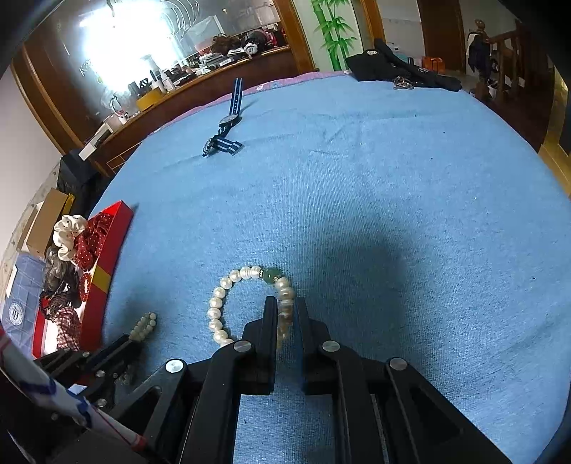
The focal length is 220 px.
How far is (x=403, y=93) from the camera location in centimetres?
27.3

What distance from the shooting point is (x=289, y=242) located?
0.17m

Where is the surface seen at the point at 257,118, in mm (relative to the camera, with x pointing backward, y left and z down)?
(-330, 42, -220)

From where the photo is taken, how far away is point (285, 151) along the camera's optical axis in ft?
0.80

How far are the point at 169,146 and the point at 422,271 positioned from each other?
1.608 ft

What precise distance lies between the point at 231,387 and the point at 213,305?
0.10m

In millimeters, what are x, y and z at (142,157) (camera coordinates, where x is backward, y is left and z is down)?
(-434, 346, -221)

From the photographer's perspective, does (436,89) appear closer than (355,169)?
No

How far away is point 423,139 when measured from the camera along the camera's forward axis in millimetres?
193

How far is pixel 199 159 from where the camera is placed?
0.993ft

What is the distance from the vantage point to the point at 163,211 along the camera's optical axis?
0.25 metres

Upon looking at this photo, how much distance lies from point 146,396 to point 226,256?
13.8 cm

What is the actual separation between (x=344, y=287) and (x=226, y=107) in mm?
482

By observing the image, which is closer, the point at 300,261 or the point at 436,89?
the point at 300,261

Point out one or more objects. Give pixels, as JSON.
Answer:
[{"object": "pearl bracelet", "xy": [228, 303]}]

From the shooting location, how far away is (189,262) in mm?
190

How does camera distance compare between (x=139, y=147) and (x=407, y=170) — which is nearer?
(x=407, y=170)

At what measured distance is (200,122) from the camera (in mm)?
415
